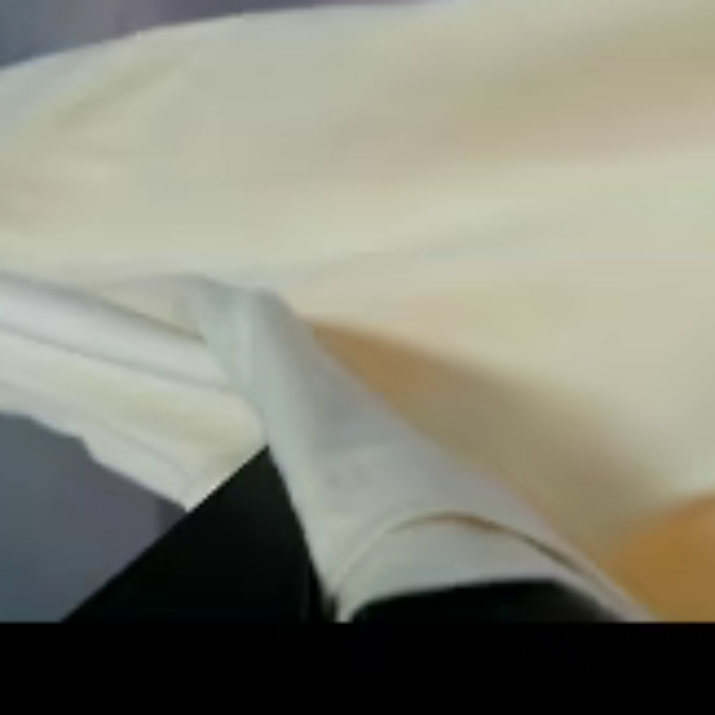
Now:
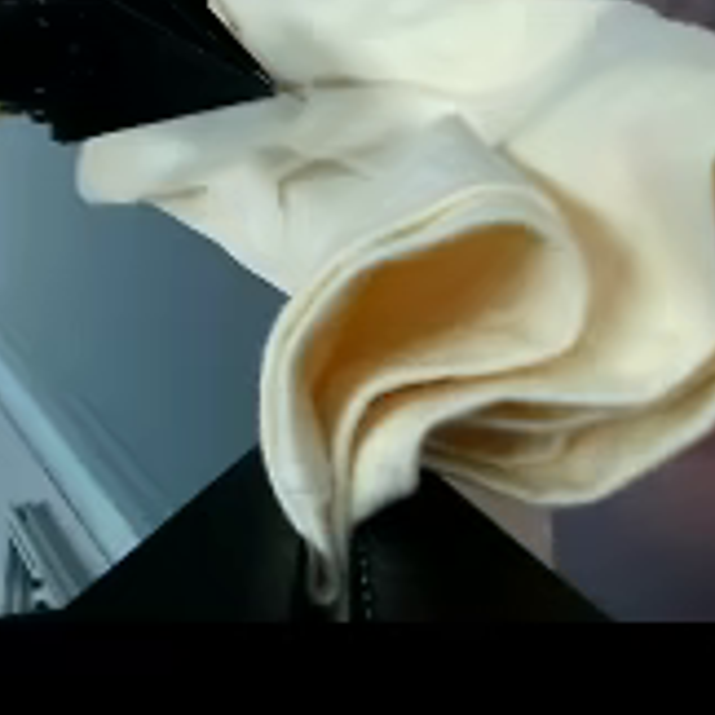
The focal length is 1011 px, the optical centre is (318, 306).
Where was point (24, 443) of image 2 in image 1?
out of view
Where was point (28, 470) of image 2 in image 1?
out of view
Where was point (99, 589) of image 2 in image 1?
on the gripper
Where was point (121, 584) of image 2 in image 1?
on the gripper
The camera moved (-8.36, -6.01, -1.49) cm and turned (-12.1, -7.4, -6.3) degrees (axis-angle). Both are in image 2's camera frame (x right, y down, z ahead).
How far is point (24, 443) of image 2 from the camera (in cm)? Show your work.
In image 1: out of view, so can't triangulate
Depth by eye ≈ 95.9 cm
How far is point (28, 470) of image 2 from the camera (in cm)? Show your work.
In image 1: out of view, so can't triangulate
Depth by eye ≈ 94.8 cm
